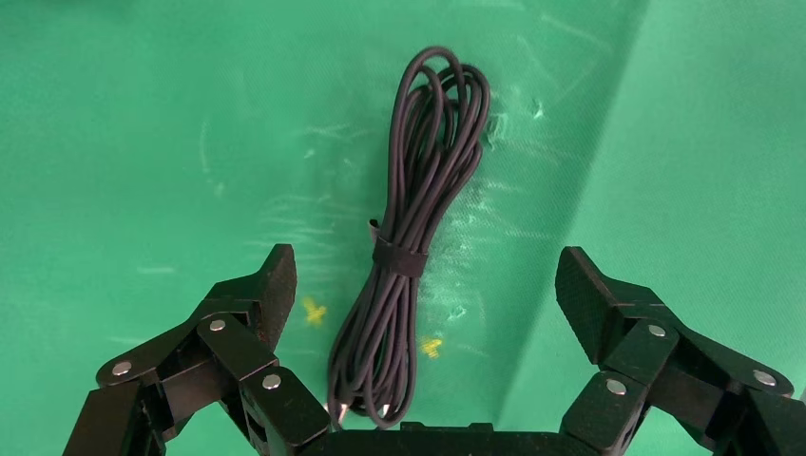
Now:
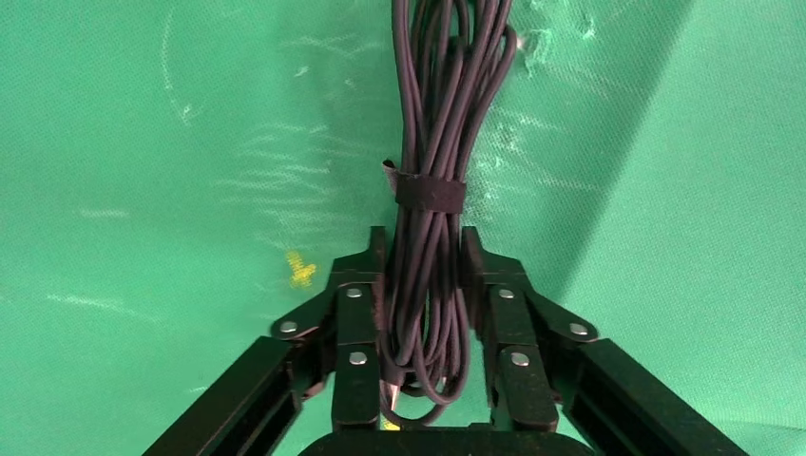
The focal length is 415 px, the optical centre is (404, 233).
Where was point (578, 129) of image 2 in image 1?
[534, 191]
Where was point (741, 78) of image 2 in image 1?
[666, 143]
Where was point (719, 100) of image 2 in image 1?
[650, 161]
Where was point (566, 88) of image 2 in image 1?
[522, 159]
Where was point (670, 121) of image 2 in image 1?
[611, 180]
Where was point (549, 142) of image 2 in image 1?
[511, 202]
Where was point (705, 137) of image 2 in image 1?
[641, 191]
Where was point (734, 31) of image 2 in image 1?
[655, 108]
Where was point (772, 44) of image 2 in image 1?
[687, 116]
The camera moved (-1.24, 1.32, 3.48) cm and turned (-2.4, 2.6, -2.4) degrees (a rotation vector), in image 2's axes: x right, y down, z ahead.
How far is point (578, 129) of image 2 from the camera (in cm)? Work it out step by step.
In image 1: (534, 191)
Lens distortion: small
Corrected for the turn = (534, 191) rotated by (2.4, -2.6, 2.4) degrees = (516, 179)
Parallax in x = 516 - 578 = -62 px
Pixels from centre = 516 - 404 = 112 px
Depth = (focal length * move right - pixels from centre * move ahead) / parallax = (415 * (-1.24) - 112 * 3.48) / (-62) = (-514.6 - 389.76) / (-62) = -904.36 / (-62) = 14.6 cm
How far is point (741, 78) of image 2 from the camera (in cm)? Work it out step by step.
In image 1: (666, 143)
Lens distortion: small
Corrected for the turn = (666, 143) rotated by (2.4, -2.6, 2.4) degrees = (646, 138)
Parallax in x = 646 - 741 = -95 px
Pixels from centre = 646 - 404 = 242 px
Depth = (focal length * move right - pixels from centre * move ahead) / parallax = (415 * (-1.24) - 242 * 3.48) / (-95) = (-514.6 - 842.16) / (-95) = -1356.76 / (-95) = 14.3 cm
